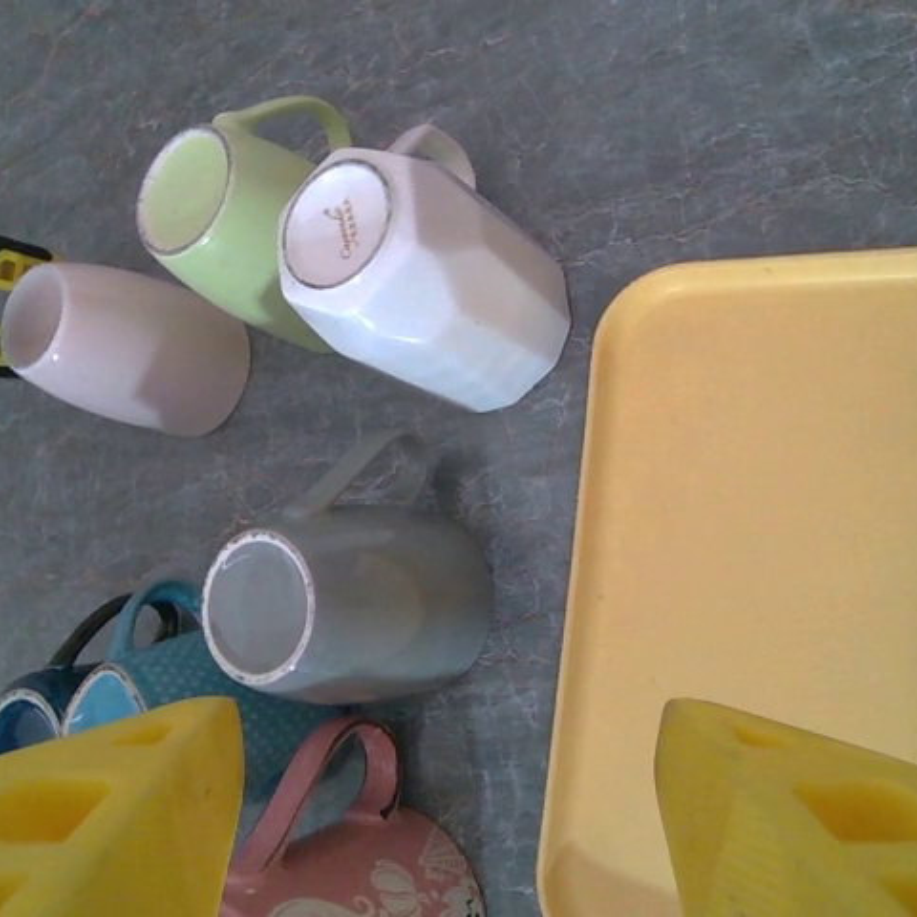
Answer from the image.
Q1. Which one is less far from the gripper tips: the pink handle at <375, 803> or the white mug at <405, 268>?
1) the white mug
2) the pink handle
A1. 1

Q2. What is the lateral distance, with direction, from the gripper tips to the yellow tray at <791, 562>?
1) left: 12 cm
2) right: 12 cm
A2. 2

Q3. depth of the light blue mug at <163, 673>
1) 29 cm
2) 59 cm
A3. 1

Q4. Project the fingertip-to-yellow tray vector onto the approach axis: how long is it?
1) 25 cm
2) 67 cm
3) 41 cm
4) 15 cm
A4. 4

Q5. Before grasping the light blue mug at <163, 673>, does the gripper need to go left?
1) No
2) Yes
A5. 2

